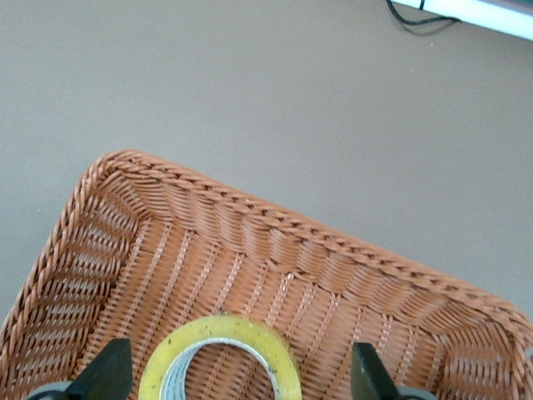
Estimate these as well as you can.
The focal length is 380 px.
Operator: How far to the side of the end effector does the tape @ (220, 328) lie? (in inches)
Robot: Probably 0.8 inches to the left.
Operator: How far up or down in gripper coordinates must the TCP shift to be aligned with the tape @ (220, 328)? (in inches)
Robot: Move the gripper 0.9 inches down.
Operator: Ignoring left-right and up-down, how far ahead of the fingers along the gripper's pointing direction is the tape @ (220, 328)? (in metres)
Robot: 0.097 metres more.
